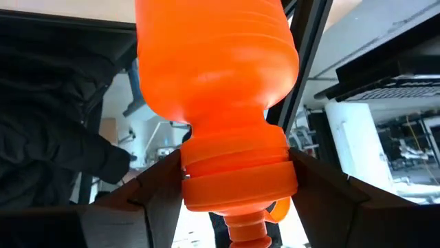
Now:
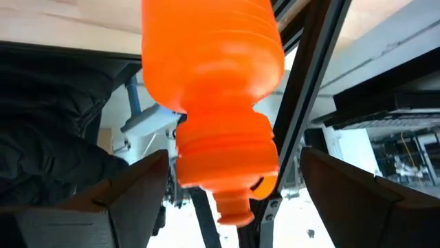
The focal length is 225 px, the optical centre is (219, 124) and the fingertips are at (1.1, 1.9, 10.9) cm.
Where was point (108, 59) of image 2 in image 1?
[108, 32]
